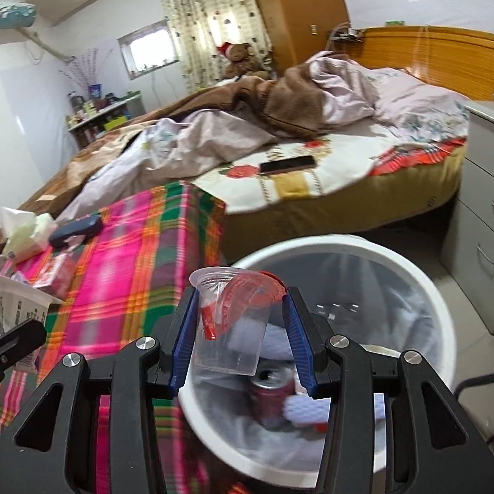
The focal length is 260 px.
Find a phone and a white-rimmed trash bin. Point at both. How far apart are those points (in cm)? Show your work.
Phone: pixel (304, 161), depth ≈ 66.9 cm
White-rimmed trash bin: pixel (373, 295), depth ≈ 25.0 cm
Difference across the image ≈ 26.8 cm
Depth difference = 66.9 - 25.0 = 41.9 cm
Straight-line distance = sqrt(difference across the image^2 + depth difference^2) = sqrt(26.8^2 + 41.9^2) = 49.7 cm
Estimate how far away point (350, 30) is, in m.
1.193
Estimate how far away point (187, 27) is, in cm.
184.4
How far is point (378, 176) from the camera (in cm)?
55.7
